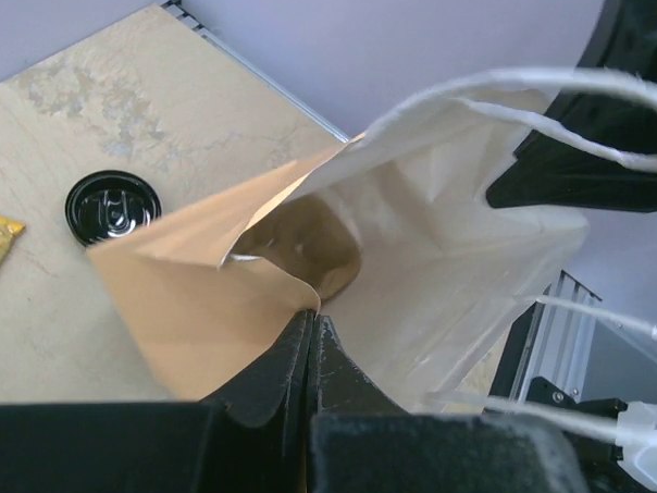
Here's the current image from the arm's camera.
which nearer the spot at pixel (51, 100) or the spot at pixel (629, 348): the spot at pixel (51, 100)
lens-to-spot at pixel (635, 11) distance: 138 mm
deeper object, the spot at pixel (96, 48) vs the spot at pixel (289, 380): the spot at pixel (96, 48)
